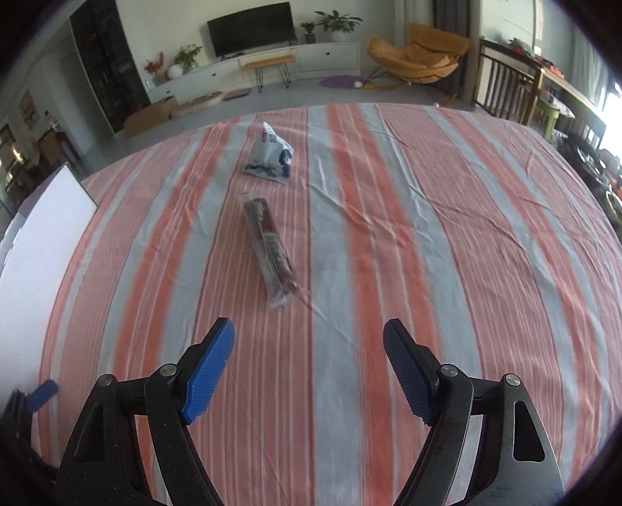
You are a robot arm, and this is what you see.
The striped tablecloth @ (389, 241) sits 17.0 cm from the camera.
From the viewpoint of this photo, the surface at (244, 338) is 14.3 cm away.
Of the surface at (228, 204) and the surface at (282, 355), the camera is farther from the surface at (228, 204).
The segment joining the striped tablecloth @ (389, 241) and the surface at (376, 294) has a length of 4.4 cm.
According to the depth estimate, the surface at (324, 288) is 15.6 cm from the camera.
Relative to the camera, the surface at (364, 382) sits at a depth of 12.0 cm.
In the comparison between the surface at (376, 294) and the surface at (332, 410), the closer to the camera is the surface at (332, 410).
